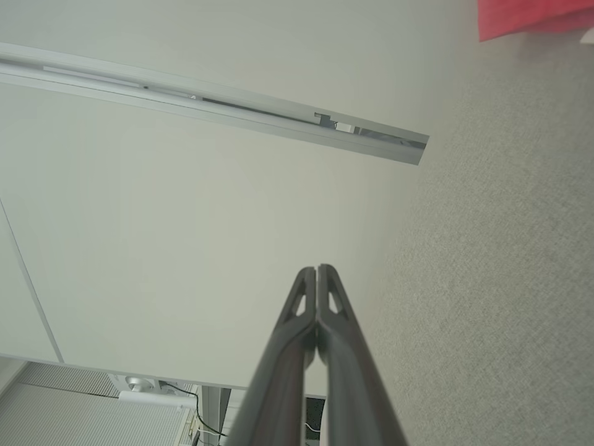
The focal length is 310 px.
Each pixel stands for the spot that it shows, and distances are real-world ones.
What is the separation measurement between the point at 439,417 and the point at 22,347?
129.7 centimetres

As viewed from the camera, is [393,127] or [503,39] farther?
[393,127]

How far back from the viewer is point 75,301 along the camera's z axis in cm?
91.1

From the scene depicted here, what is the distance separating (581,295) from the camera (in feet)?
0.45

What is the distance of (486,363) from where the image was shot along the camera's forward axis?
19.0 centimetres

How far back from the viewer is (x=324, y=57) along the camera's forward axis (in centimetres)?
62.5

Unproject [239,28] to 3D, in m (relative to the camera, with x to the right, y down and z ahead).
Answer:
(-0.111, -0.371, 0.613)

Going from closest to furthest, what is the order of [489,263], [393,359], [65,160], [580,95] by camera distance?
[580,95] → [489,263] → [393,359] → [65,160]

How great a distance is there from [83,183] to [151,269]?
275mm

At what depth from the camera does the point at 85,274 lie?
2.822 feet

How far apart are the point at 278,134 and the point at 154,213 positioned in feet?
1.25

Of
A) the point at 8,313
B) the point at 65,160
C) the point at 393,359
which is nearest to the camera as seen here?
the point at 393,359

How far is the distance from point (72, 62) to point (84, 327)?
2.520 ft

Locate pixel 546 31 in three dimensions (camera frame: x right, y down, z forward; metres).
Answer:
(0.170, -0.131, 0.203)

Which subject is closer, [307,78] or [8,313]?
[307,78]

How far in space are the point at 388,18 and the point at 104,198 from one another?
29.62 inches

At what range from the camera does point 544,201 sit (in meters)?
0.17

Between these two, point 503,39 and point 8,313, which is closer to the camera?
point 503,39

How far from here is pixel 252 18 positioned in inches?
23.75

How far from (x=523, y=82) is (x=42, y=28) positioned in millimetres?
793

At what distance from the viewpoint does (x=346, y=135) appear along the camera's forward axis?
2.287 feet

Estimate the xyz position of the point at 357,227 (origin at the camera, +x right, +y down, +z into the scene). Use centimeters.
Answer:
(15.7, 1.1, 79.2)

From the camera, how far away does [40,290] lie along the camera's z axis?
89.5 cm
